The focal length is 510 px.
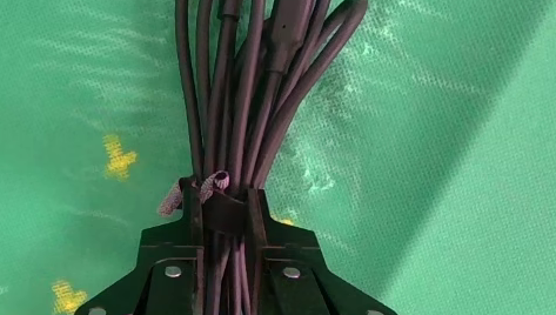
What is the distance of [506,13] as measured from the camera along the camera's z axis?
0.19 metres

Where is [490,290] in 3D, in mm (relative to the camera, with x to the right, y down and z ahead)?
(79, 51, 204)

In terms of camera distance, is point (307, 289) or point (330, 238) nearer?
point (307, 289)

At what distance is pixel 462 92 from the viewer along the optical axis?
0.19m

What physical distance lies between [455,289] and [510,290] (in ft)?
0.07

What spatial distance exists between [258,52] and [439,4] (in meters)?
0.07

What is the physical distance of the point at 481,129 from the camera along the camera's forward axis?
0.631 feet

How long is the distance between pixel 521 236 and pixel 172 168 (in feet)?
0.43

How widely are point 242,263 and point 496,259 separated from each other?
100 millimetres

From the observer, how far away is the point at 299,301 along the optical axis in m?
0.11

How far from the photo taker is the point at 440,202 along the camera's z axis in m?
0.20

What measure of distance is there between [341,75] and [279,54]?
34mm

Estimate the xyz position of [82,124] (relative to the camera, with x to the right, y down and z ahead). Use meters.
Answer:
(-0.068, -0.012, 0.171)

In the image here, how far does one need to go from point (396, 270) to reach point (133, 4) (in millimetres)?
134

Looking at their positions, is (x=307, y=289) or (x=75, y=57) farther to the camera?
(x=75, y=57)

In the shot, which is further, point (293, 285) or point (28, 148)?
point (28, 148)

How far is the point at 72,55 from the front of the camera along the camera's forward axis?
0.17m

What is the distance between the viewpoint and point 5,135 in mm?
168

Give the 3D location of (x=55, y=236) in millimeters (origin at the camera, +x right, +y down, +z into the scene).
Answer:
(-81, 29, 176)

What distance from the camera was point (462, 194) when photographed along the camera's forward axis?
0.20 meters

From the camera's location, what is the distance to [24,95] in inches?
6.58
